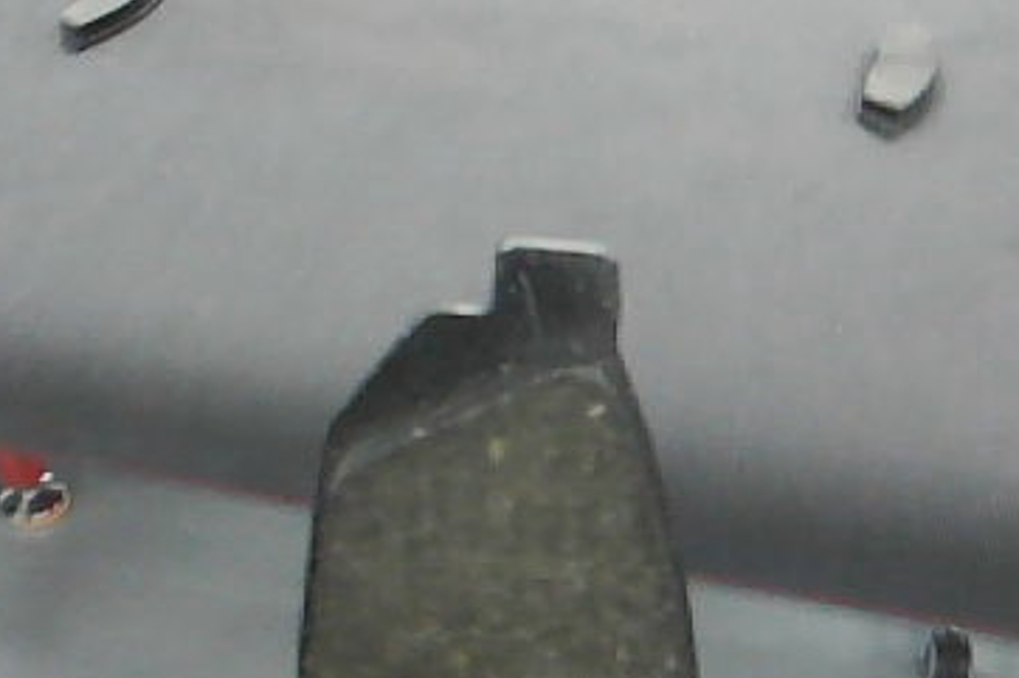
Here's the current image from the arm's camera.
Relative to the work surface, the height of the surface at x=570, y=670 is 277 mm.
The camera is 369 mm above the work surface.
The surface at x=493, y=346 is 295 mm above the work surface.
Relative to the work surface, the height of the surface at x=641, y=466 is 288 mm.
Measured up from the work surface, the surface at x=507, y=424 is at 292 mm.
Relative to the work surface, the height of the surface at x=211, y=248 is 0 mm.
